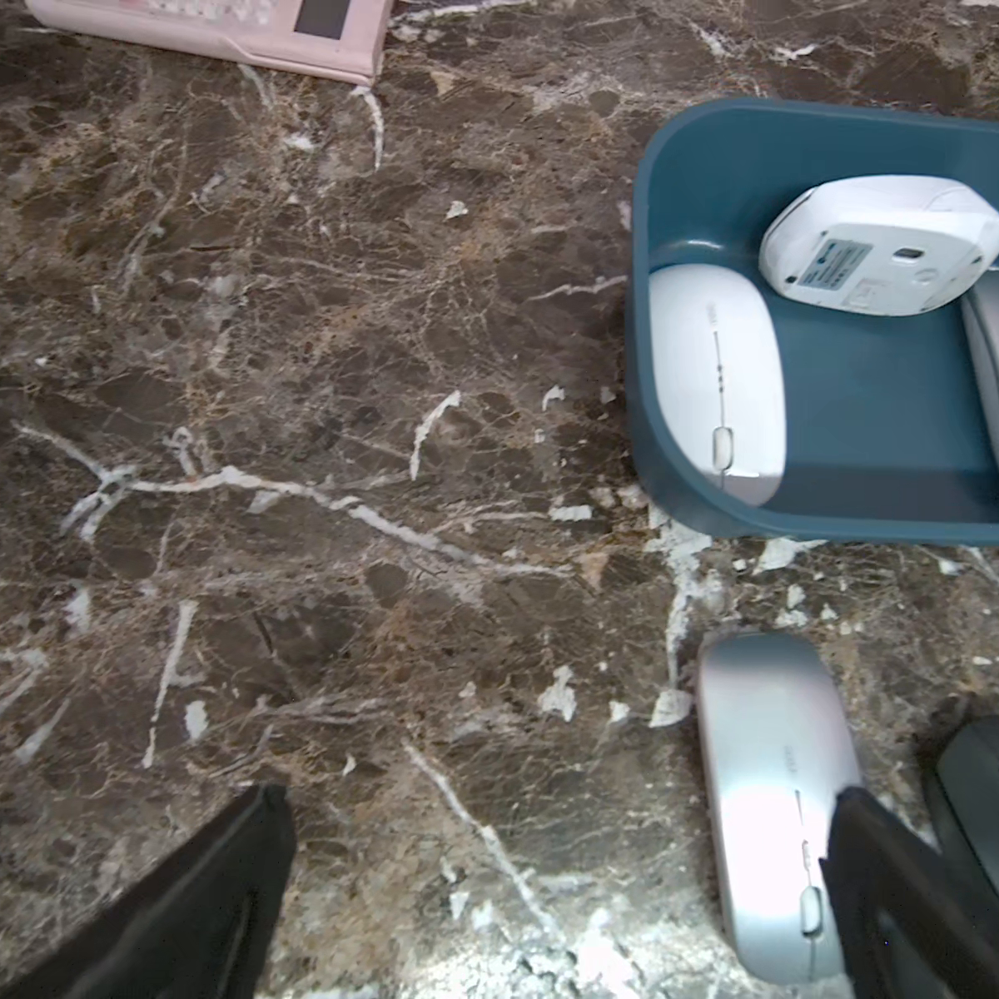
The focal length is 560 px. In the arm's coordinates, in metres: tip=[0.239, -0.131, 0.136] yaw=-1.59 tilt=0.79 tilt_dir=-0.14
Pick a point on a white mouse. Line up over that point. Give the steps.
White mouse: pixel (713, 341)
Spot straight below the gripper: (515, 745)
Gap right in the image ~ 0.076 m
Gap up in the image ~ 0.143 m
Image right, in the arm's axes = (cos(yaw), sin(yaw)) = (cos(-1.59), sin(-1.59)) = (-0.019, -1.000)
Image up, in the arm's axes = (-sin(yaw), cos(yaw)) = (1.000, -0.019)
Move = gap right * image right + gap up * image up = 0.076 * (-0.019, -1.000) + 0.143 * (1.000, -0.019) = (0.142, -0.079) m
Target = tip + move = (0.239, -0.131) + (0.142, -0.079) = (0.381, -0.210) m
Length of the move = sqrt(0.142**2 + (-0.079)**2) = 0.162 m
Already lined up (within 0.02 m)? 0.162 >= 0.02, so no
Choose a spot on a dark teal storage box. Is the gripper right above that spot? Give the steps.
Dark teal storage box: pixel (891, 473)
Spot straight below the gripper: (515, 745)
Gap right in the image ~ 0.169 m
Gap up in the image ~ 0.105 m
Image right, in the arm's axes = (cos(yaw), sin(yaw)) = (cos(-1.59), sin(-1.59)) = (-0.019, -1.000)
Image up, in the arm's axes = (-sin(yaw), cos(yaw)) = (1.000, -0.019)
Move = gap right * image right + gap up * image up = 0.169 * (-0.019, -1.000) + 0.105 * (1.000, -0.019) = (0.102, -0.171) m
Target = tip + move = (0.239, -0.131) + (0.102, -0.171) = (0.341, -0.302) m
Length of the move = sqrt(0.102**2 + (-0.171)**2) = 0.199 m
Lined up (within 0.02 m)? 0.199 >= 0.02, so no
